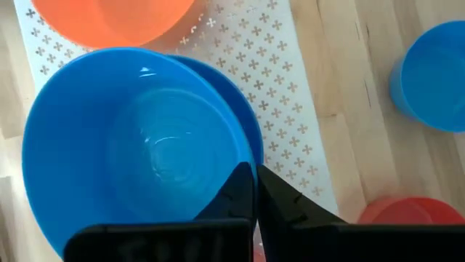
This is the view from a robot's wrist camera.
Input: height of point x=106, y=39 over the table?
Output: About 16.3 centimeters.
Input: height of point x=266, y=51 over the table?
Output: About 13.3 centimeters.
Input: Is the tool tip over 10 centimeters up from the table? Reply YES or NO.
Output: YES.
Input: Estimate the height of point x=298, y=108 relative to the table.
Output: About 13.4 centimeters.
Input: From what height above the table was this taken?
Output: About 31.4 centimeters.
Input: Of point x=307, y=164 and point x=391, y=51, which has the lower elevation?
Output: Point x=391, y=51.
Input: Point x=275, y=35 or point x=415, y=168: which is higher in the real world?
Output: Point x=275, y=35.
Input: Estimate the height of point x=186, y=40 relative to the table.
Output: About 13.3 centimeters.
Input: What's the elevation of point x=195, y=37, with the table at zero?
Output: About 13.3 centimeters.
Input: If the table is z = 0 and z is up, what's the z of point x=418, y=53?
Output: About 1.9 centimeters.
